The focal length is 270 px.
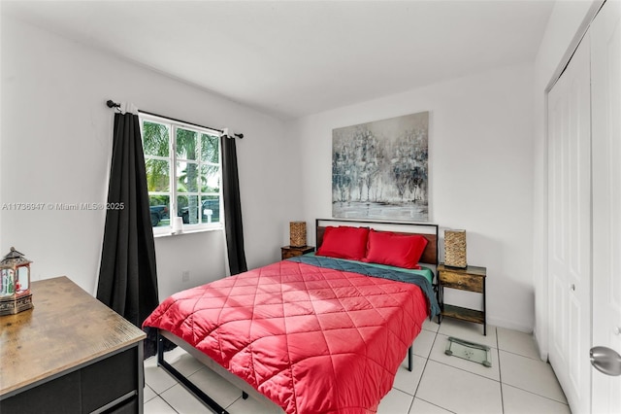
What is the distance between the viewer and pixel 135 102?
2.48 metres

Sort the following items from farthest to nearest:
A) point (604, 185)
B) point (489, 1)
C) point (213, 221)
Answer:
point (213, 221), point (489, 1), point (604, 185)

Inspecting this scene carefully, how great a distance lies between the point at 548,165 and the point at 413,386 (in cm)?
198

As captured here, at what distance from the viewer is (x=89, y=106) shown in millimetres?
2199

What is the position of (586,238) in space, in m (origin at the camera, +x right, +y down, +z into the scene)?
(1.38, 0.16, 1.32)

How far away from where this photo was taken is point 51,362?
860 millimetres

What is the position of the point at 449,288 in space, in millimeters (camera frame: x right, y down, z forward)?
(1497, 871, 2850)

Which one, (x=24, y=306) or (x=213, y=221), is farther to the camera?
(x=213, y=221)

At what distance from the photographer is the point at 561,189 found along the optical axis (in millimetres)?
1790

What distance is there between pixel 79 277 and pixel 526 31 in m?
4.05

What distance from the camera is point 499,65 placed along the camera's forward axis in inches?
103

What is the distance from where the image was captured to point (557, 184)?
1.88 metres

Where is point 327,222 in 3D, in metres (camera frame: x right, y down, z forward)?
(0.25, 0.22, 3.85)

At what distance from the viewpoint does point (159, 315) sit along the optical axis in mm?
2006

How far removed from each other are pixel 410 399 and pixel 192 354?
150 centimetres

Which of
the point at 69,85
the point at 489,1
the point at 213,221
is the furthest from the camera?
the point at 213,221

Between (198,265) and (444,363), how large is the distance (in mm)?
2571

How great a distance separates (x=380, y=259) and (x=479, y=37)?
7.23 feet

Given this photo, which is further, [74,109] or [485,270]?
[485,270]

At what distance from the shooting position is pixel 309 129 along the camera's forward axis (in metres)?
4.04

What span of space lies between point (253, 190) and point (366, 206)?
1.55 m

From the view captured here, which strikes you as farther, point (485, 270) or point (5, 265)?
point (485, 270)

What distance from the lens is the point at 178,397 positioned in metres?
1.82
